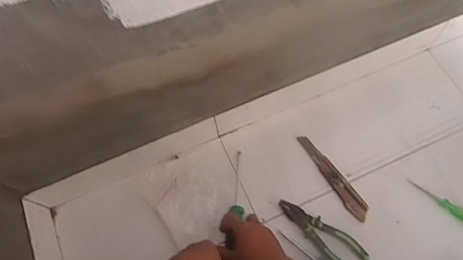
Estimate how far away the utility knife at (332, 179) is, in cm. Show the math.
Edge pixels: (296, 136), (365, 219)
Actual size across the view ≈ 20.9 cm
Size in the image = √((365 − 296)² + (219 − 136)²) = 108 px
Focal length ≈ 370 px
Depth = focal length × actual size / size in the image = 370 × 20.9 / 108 = 71.6 cm
